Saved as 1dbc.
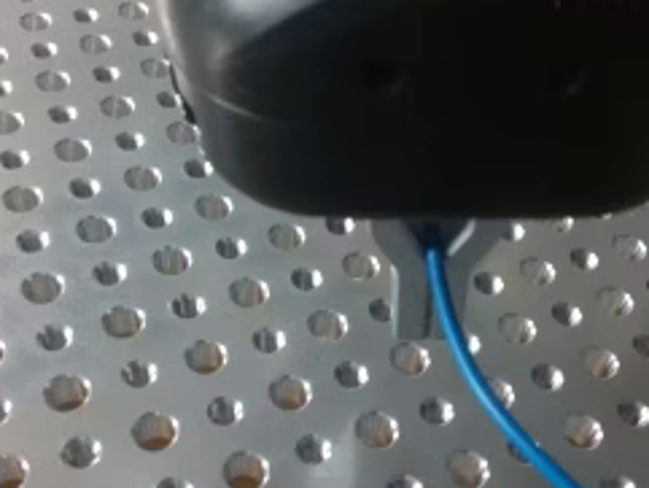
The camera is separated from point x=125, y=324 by eighteen centimetres.
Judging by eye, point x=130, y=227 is twenty centimetres from the camera.
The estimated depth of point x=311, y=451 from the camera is seventeen centimetres.
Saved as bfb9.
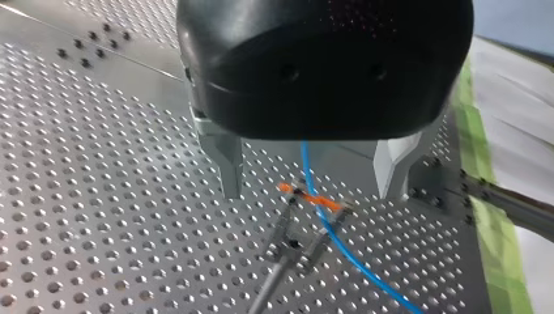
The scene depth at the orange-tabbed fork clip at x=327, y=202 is forty-three centimetres.
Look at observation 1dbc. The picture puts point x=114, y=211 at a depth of twenty centimetres.
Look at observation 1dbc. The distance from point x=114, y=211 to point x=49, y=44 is seven centimetres.
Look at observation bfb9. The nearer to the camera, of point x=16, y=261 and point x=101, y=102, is point x=16, y=261.
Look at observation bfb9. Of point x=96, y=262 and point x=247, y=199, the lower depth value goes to point x=96, y=262.
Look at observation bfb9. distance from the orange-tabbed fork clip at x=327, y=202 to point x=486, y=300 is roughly nineteen centimetres
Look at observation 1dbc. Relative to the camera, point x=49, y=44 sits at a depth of twenty-four centimetres.
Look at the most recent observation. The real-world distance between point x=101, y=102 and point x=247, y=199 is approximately twenty centimetres.
